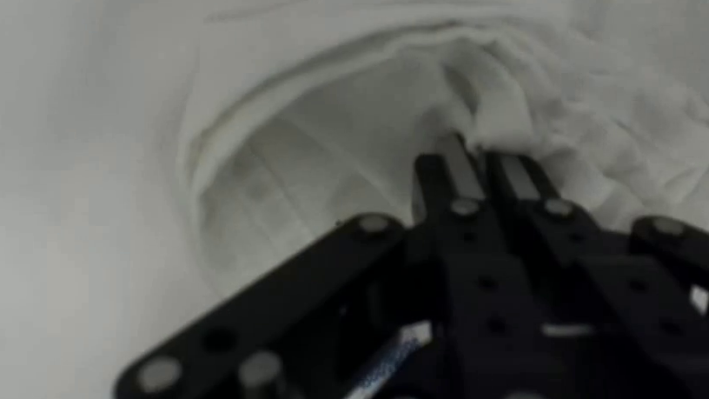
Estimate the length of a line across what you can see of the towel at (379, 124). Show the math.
Real span ≈ 14.6 cm
Opposite edges: (178, 158), (665, 77)
Span in pixels = √((665 - 178)² + (158 - 77)²) = 494 px
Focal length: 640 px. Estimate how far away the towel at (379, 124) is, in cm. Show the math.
Depth = focal length × real span / span in pixels = 640 × 14.6 / 494 = 18.9 cm
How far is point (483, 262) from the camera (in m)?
0.104
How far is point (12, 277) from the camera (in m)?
0.213
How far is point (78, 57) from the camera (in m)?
0.187
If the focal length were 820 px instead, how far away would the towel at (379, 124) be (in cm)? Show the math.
Depth = focal length × real span / span in pixels = 820 × 14.6 / 494 = 24.2 cm
